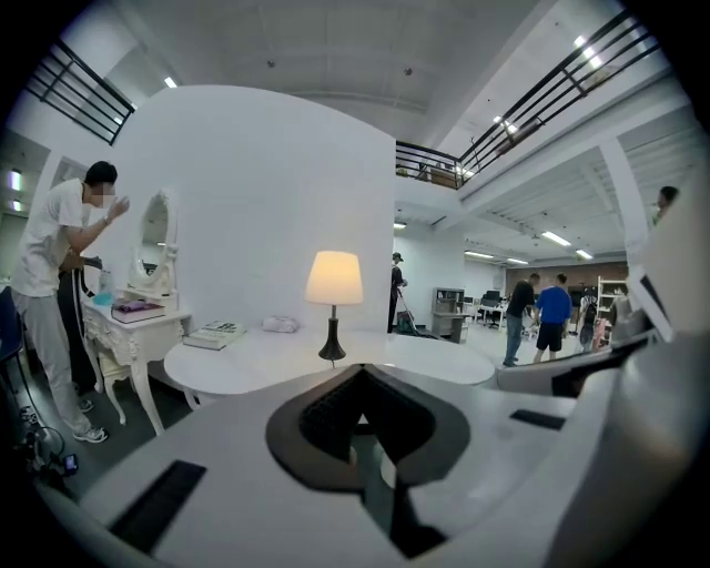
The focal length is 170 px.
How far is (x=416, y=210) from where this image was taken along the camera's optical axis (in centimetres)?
301.9

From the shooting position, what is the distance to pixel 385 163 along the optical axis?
94.0 cm

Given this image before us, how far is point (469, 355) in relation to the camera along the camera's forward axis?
592 millimetres

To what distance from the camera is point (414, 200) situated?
8.319ft

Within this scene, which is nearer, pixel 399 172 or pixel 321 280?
pixel 321 280

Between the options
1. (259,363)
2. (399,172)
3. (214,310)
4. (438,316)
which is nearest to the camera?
(259,363)

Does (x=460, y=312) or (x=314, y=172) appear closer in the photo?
(x=314, y=172)

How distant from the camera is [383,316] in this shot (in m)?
0.947

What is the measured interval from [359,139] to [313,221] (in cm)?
66.7

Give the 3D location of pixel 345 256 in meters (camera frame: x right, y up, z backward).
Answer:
(-0.036, 0.085, -0.530)

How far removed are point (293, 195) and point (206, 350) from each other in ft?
2.859

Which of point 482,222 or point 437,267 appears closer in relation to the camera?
point 482,222

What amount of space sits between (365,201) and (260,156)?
0.758m

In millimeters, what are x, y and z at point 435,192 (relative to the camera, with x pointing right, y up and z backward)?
(1369, 1588, -2568)

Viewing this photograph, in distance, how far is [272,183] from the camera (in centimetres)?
85.9

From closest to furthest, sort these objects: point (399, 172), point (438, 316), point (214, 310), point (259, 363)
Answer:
point (259, 363) < point (214, 310) < point (399, 172) < point (438, 316)

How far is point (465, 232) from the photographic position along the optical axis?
4013 mm

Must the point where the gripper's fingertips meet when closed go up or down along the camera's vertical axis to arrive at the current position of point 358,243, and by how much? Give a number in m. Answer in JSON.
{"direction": "up", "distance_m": 0.276}

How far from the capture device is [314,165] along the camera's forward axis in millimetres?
883

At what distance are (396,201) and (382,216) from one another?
78.97 inches

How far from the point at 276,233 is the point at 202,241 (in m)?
0.527

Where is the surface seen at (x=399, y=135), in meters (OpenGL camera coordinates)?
(1.243, 4.273, -3.858)

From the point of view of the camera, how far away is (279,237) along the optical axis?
872 mm

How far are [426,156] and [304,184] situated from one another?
124.72 inches

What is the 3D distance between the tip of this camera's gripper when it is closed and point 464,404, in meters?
0.069

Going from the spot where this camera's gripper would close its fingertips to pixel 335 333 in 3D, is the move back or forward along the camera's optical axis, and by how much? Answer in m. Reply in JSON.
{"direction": "forward", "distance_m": 0.475}

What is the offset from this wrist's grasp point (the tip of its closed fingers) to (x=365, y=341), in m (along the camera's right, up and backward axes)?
(0.033, -0.221, -0.657)
